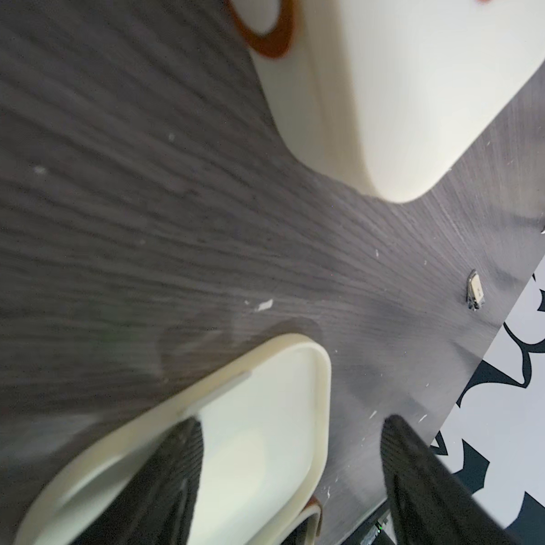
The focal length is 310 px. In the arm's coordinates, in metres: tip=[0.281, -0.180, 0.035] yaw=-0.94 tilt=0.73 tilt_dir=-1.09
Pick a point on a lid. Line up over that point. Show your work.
Lid: pixel (256, 401)
Spot straight below the gripper: (251, 396)
Offset right in the image ≈ 0.002 m
Offset up in the image ≈ -0.004 m
Image right, in the arm's axes = (cos(yaw), sin(yaw)) = (cos(-0.94), sin(-0.94)) = (0.590, -0.808)
Image up, in the arm's axes = (-sin(yaw), cos(yaw)) = (0.808, 0.590)
Move = offset right × image right + offset up × image up = 0.002 × (0.590, -0.808) + (-0.004) × (0.808, 0.590) = (-0.002, -0.004) m
Goal = tip + move = (0.281, -0.180) + (-0.002, -0.004) = (0.279, -0.184) m
Length of the move = √((-0.002)² + (-0.004)²) = 0.004 m
Lined up before the move (within 0.02 m)? 0.004 < 0.02, so yes
